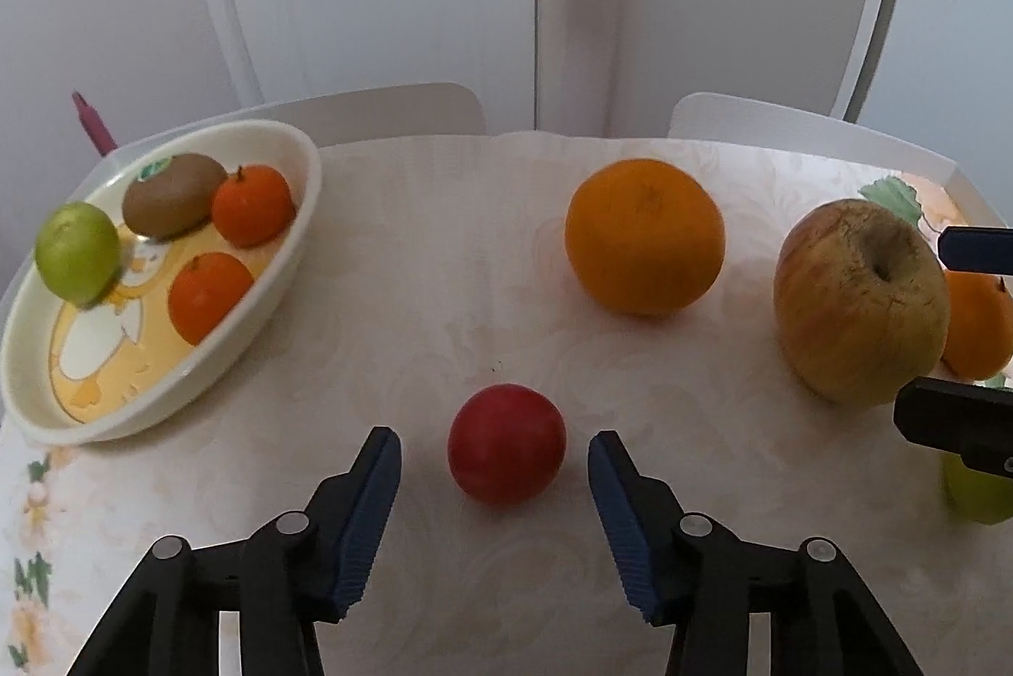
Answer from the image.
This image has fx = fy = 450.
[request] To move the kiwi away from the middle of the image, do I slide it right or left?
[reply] Left.
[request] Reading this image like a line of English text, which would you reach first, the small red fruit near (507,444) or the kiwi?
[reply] The kiwi.
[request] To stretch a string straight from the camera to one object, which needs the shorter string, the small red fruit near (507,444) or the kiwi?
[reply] The small red fruit.
